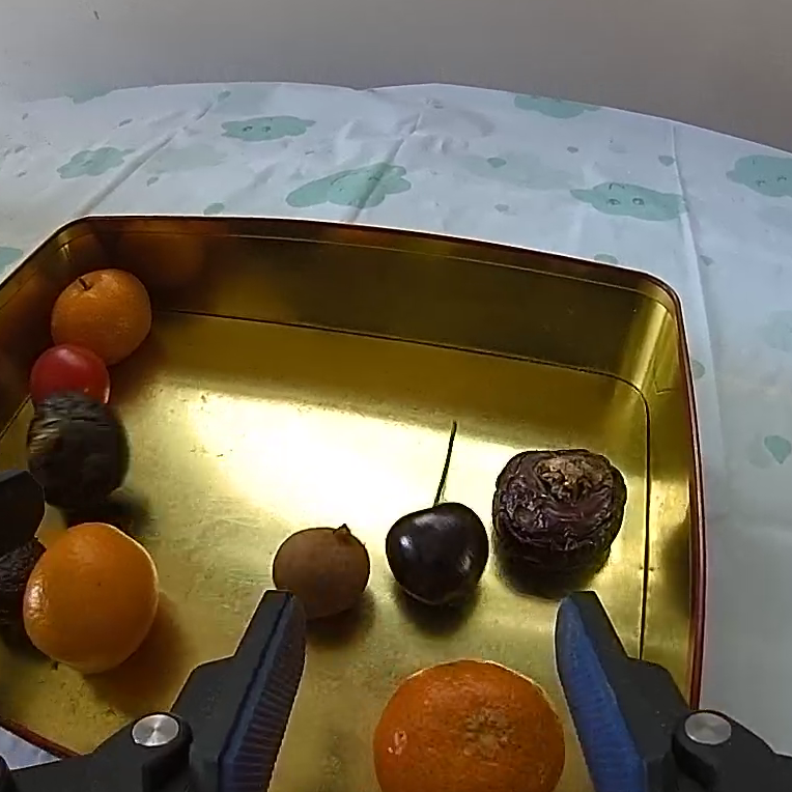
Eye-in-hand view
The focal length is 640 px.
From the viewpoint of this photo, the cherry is 16.2 centimeters away.
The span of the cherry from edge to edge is 2.6 centimeters.
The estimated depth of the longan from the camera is 15.8 centimeters.
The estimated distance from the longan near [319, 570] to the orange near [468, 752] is 6.1 centimeters.
